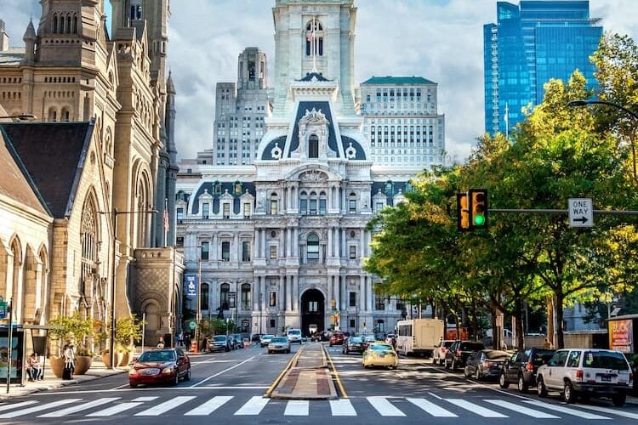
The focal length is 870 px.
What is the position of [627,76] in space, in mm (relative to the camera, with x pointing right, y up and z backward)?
(14755, 6492, -41781)

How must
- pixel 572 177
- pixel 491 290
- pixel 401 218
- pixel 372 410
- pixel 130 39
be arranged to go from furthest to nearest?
1. pixel 130 39
2. pixel 401 218
3. pixel 491 290
4. pixel 572 177
5. pixel 372 410

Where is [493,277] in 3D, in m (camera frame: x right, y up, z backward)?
(8.23, -3.06, -41.09)

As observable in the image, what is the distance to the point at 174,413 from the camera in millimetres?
23188

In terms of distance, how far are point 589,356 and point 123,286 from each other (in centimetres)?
5355

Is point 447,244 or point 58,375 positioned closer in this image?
point 58,375

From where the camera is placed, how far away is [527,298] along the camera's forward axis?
52594 millimetres

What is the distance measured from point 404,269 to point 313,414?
33105 millimetres

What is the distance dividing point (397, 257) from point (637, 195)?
72.4 feet

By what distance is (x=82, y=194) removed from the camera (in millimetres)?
57250

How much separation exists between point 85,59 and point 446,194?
31673 millimetres

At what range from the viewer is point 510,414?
23.3 meters

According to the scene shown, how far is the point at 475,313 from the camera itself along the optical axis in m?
61.5

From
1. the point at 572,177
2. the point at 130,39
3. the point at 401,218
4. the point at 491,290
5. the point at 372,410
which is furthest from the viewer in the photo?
the point at 130,39

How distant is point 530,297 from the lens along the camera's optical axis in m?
49.8

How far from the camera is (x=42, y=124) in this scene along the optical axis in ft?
195

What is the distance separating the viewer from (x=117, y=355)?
50.8 meters

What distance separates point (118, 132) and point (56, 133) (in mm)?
16555

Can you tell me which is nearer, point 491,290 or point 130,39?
point 491,290

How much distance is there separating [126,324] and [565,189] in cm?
2807

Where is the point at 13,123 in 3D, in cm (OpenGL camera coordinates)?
(-2110, 613, -6025)

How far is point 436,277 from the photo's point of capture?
5384cm

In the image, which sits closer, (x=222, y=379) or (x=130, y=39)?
(x=222, y=379)
